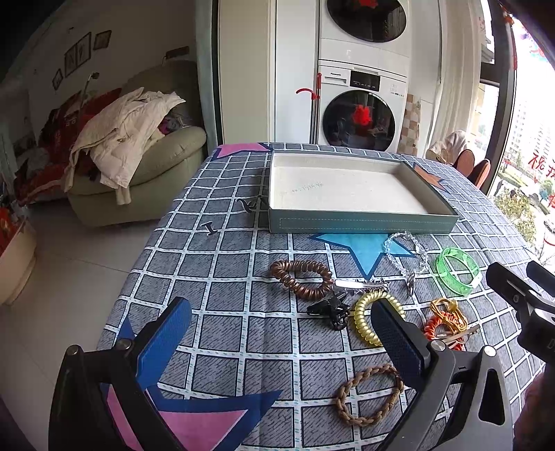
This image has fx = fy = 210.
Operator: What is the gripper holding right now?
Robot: Nothing
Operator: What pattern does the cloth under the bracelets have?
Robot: Checked grid with stars
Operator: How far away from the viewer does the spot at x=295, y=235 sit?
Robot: 26.0 centimeters
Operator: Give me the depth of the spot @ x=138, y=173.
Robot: 80.6 centimeters
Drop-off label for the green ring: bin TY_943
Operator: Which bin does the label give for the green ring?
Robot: The label gives bin TY_943 for the green ring.
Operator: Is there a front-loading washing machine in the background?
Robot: Yes, a white front-loading machine stands at the back of the room.
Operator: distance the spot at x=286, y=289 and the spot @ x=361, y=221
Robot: 12.4 centimeters
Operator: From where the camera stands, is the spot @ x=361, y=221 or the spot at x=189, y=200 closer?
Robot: The spot @ x=361, y=221
